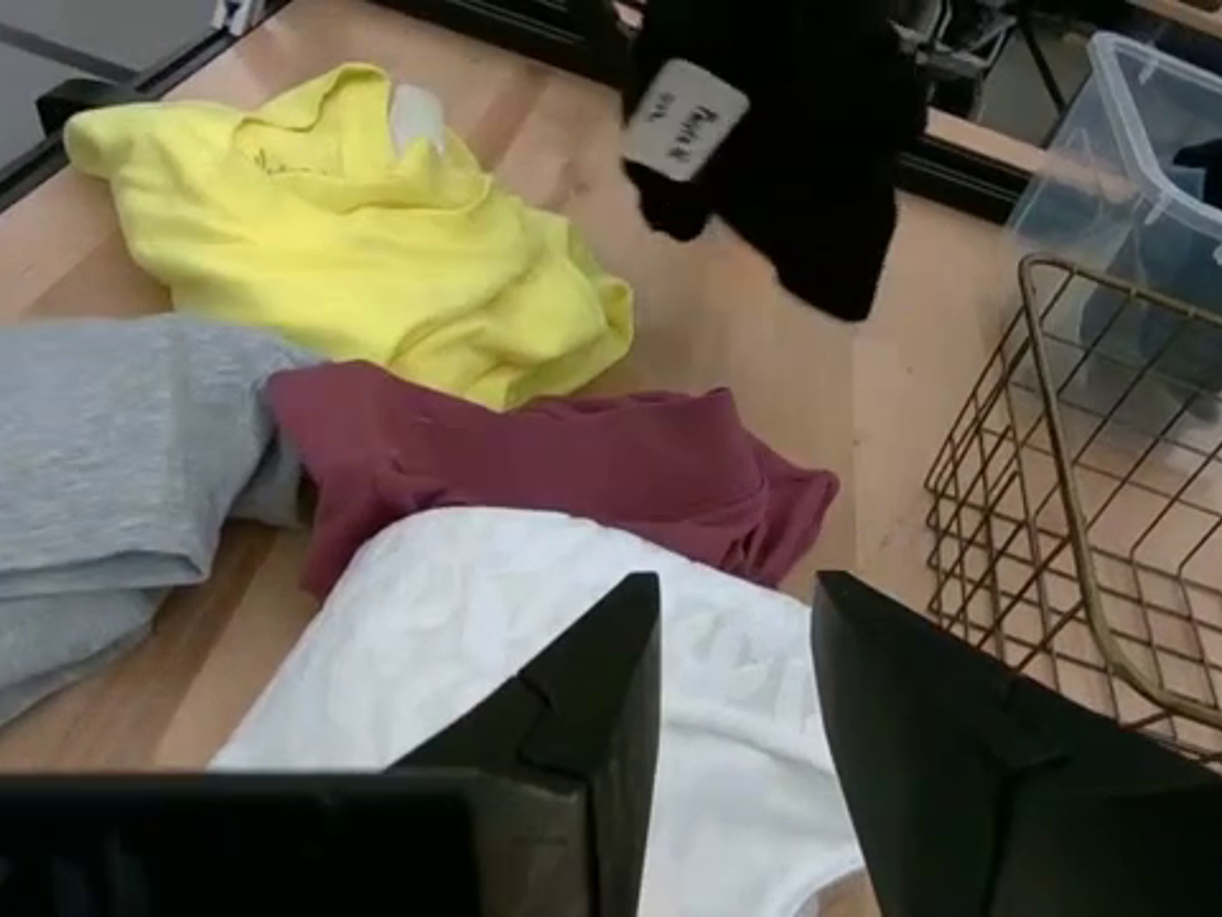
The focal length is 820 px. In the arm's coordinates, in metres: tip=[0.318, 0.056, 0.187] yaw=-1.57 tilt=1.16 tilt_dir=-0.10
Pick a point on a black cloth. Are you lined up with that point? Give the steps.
Black cloth: pixel (790, 128)
Going straight down, the gripper lands: below the image
Offset right in the image ≈ 0.044 m
Offset up in the image ≈ 0.233 m
Image right, in the arm's axes = (cos(yaw), sin(yaw)) = (cos(-1.57), sin(-1.57)) = (0.001, -1.000)
Image up, in the arm's axes = (-sin(yaw), cos(yaw)) = (1.000, 0.001)
Move = offset right × image right + offset up × image up = 0.044 × (0.001, -1.000) + 0.233 × (1.000, 0.001) = (0.233, -0.044) m
Goal = tip + move = (0.318, 0.056) + (0.233, -0.044) = (0.551, 0.012) m
Distance to move = √(0.233² + (-0.044)²) = 0.237 m
Lined up (within 0.02 m)? 0.237 ≥ 0.02, so no
